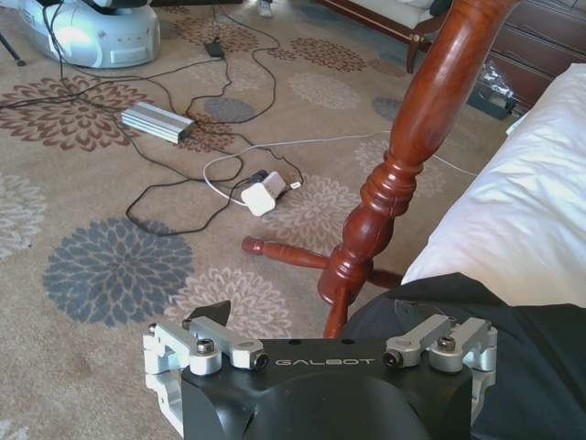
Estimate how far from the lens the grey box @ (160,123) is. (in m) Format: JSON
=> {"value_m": 1.43}
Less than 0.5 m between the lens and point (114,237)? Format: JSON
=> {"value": false}
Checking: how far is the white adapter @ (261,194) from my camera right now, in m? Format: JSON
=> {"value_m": 1.19}
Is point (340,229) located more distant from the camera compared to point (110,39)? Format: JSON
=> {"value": false}
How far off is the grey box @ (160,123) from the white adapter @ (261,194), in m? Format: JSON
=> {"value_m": 0.57}
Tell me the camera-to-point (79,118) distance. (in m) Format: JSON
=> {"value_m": 1.41}
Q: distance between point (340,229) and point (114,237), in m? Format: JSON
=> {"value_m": 0.74}
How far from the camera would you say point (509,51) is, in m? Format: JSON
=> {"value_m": 2.59}
